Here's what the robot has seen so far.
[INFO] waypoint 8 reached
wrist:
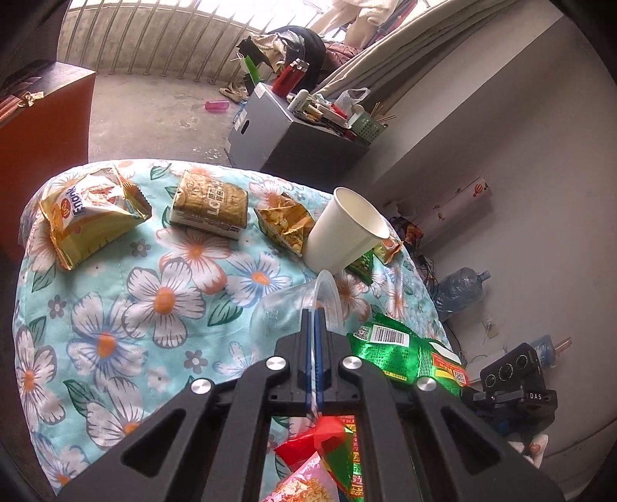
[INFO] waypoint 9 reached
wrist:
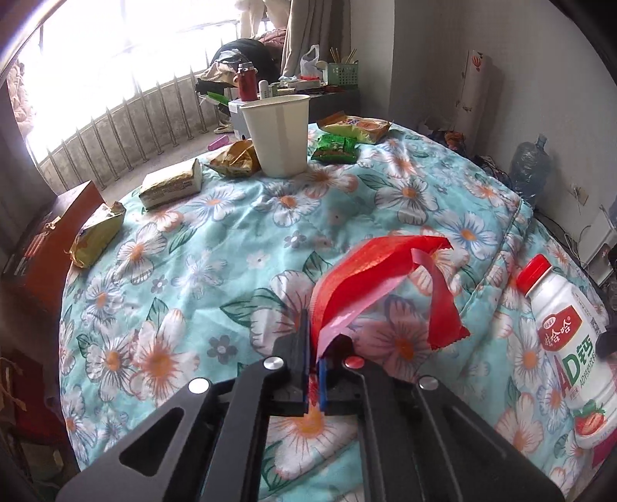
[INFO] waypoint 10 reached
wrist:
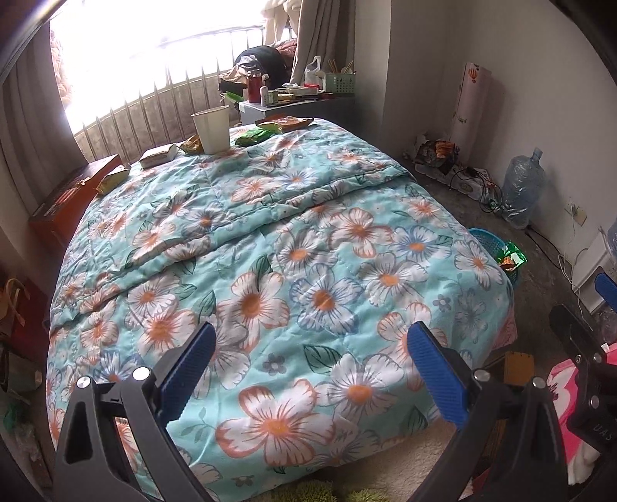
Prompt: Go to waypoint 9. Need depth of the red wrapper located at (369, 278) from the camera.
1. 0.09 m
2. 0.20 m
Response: 1.

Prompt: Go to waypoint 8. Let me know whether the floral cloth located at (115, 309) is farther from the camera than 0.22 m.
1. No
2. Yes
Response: 1.

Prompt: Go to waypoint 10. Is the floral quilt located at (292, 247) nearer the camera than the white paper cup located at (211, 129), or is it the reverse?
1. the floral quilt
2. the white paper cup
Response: 1.

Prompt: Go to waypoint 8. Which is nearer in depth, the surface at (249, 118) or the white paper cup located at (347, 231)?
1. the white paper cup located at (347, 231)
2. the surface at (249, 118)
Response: 1.

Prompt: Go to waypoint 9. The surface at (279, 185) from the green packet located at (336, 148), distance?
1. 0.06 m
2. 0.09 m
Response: 2.

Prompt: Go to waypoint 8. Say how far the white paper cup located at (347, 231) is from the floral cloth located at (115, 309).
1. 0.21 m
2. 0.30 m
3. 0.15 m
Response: 1.

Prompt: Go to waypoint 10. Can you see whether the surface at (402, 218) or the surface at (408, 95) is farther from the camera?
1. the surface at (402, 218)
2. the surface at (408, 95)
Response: 2.

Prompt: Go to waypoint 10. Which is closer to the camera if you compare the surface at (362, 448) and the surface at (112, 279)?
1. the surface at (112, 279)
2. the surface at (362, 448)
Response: 2.

